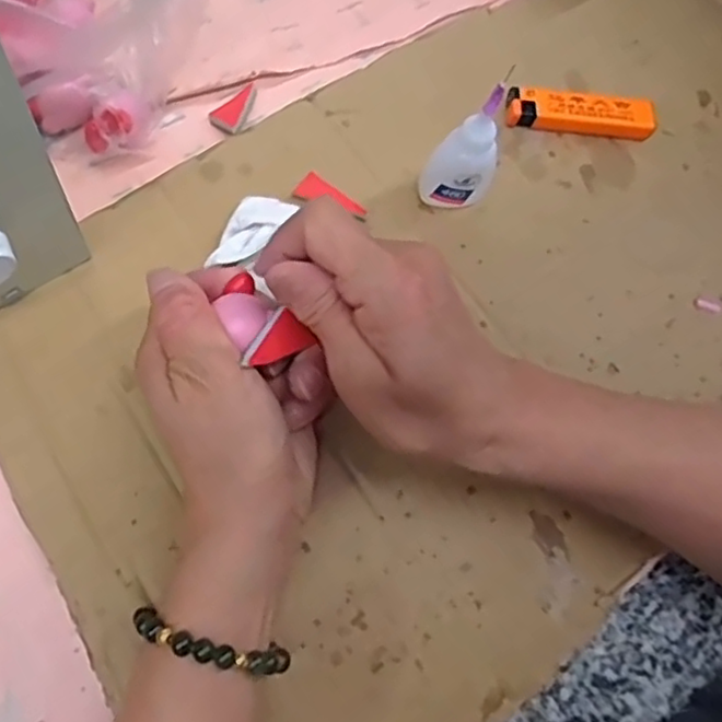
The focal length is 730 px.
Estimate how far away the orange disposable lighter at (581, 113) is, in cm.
41.2
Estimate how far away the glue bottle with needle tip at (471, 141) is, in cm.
36.2
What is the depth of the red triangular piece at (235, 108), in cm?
41.1
